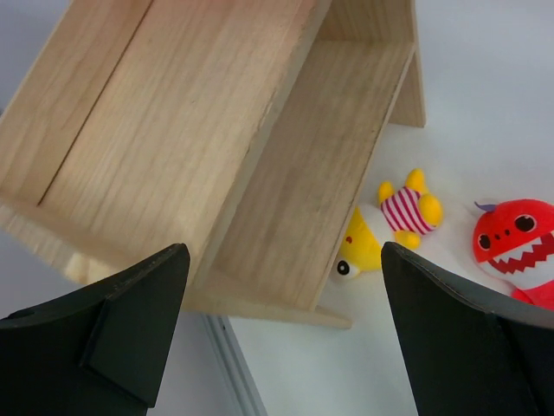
If a wipe transition reveals the image starting from the left edge, is the gripper revealed before or after the yellow doll at (409, 212)? Answer in JSON.
Answer: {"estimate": "before"}
When packing items in order from the camera's right side to its left side, would the gripper be packed before the yellow doll at (409, 212)? Answer in JSON.
Answer: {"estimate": "no"}
